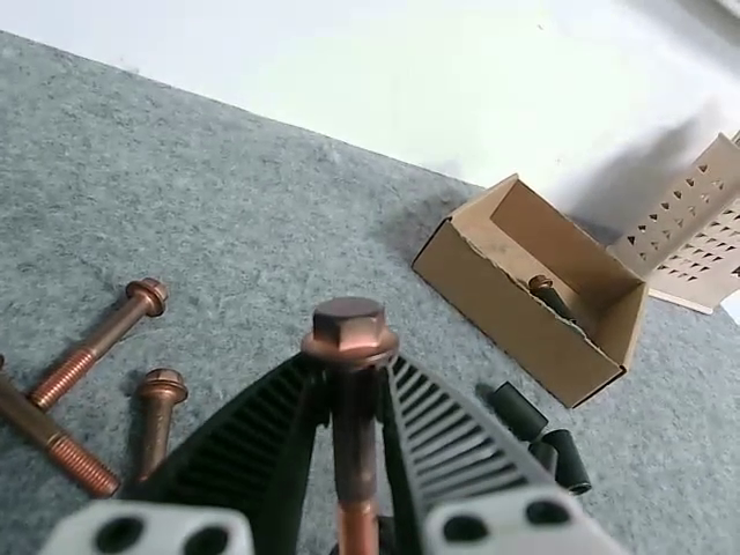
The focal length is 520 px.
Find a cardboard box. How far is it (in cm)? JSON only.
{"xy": [504, 237], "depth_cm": 48.8}
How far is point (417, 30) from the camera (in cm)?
41.3
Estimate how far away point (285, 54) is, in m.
0.405
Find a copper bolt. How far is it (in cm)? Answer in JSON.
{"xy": [147, 294], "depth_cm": 24.6}
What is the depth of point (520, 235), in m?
0.489
